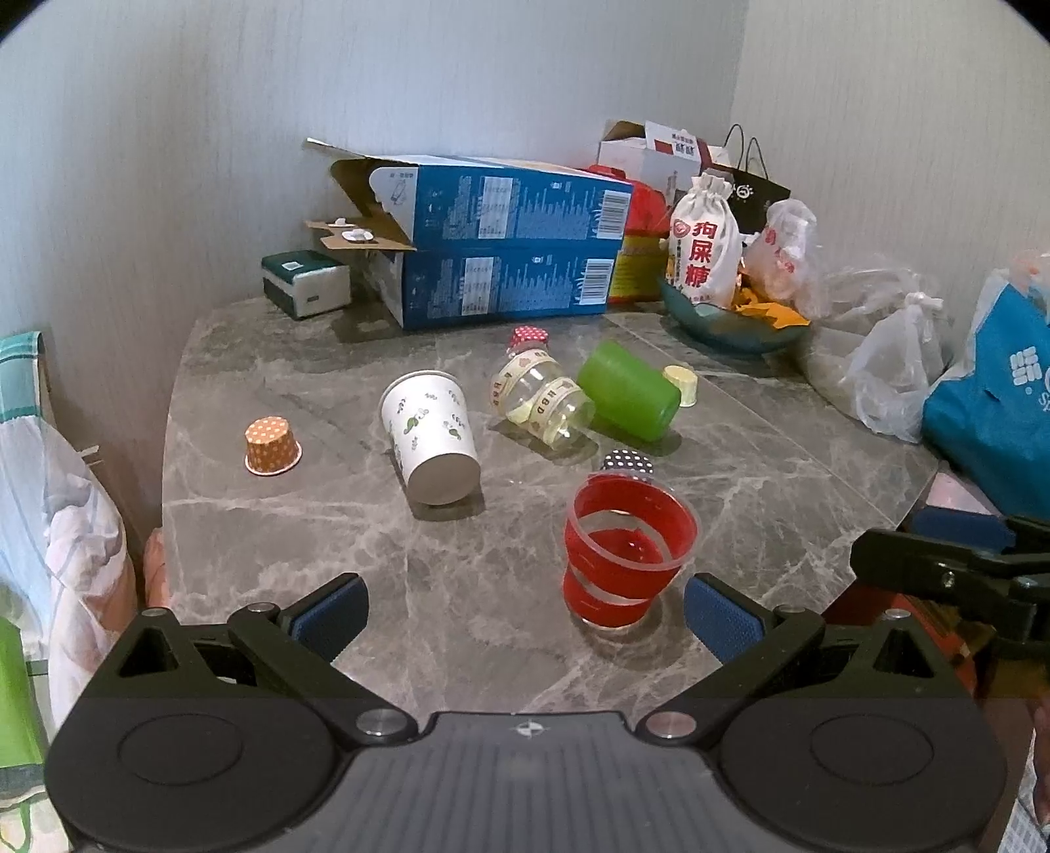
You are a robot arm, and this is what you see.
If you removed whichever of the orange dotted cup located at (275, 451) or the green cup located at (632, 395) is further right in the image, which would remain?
the orange dotted cup

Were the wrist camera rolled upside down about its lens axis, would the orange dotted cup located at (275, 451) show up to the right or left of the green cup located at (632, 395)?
right

